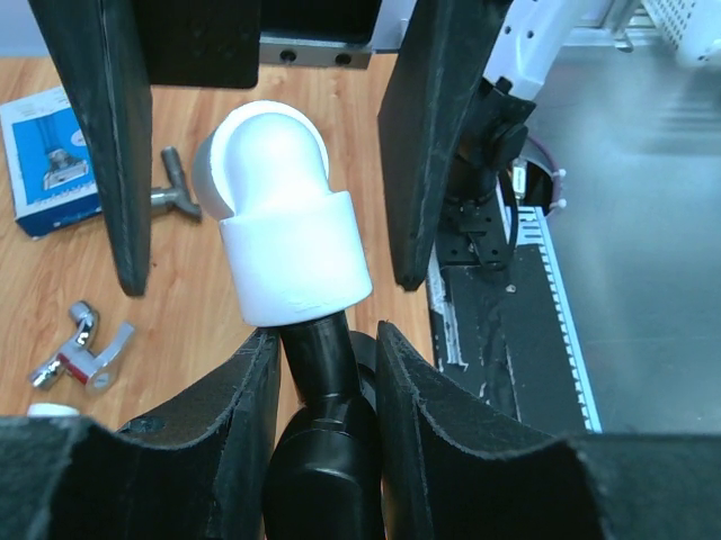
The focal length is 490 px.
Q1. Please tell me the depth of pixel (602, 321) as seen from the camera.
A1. about 464 millimetres

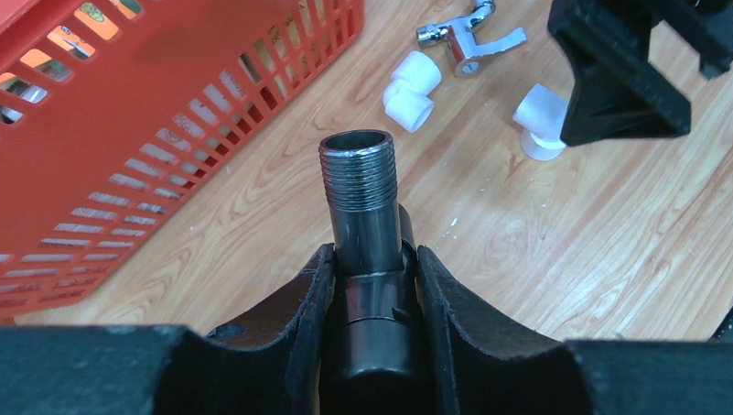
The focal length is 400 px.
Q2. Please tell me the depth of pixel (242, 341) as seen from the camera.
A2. about 64 millimetres

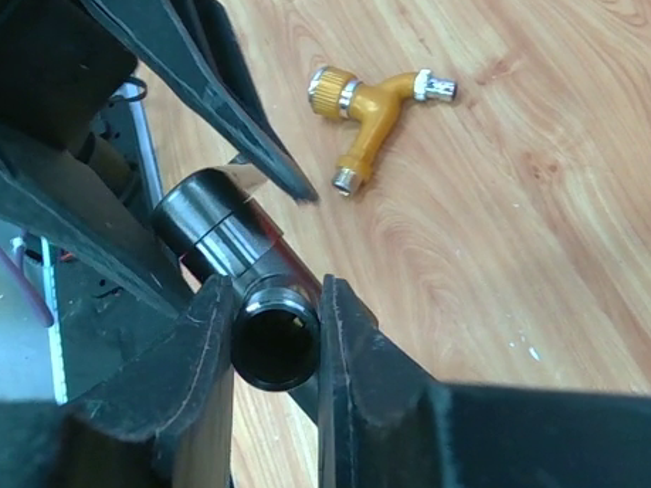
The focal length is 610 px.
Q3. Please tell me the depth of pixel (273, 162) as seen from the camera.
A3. about 150 millimetres

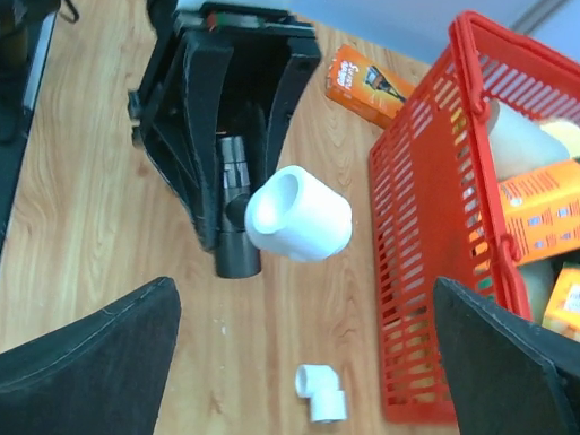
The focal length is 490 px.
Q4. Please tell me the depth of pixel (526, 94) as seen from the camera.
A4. about 621 millimetres

